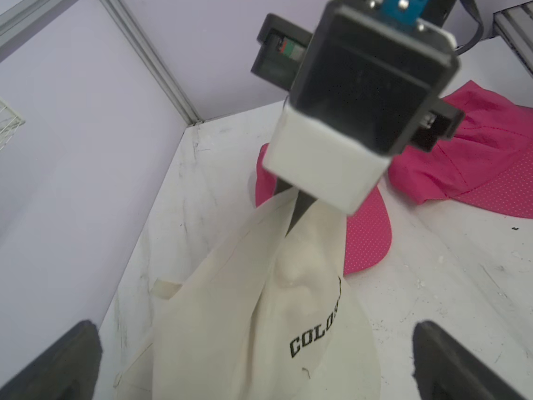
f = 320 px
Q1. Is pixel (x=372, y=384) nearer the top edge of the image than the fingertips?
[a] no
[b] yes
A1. a

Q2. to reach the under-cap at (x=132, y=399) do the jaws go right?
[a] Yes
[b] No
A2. b

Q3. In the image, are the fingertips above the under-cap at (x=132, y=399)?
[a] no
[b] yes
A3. b

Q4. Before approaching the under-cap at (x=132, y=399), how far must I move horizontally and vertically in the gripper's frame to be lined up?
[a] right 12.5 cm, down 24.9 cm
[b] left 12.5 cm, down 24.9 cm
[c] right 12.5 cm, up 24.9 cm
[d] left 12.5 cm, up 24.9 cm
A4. b

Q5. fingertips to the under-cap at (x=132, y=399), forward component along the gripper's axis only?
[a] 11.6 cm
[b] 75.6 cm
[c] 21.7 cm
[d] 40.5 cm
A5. a

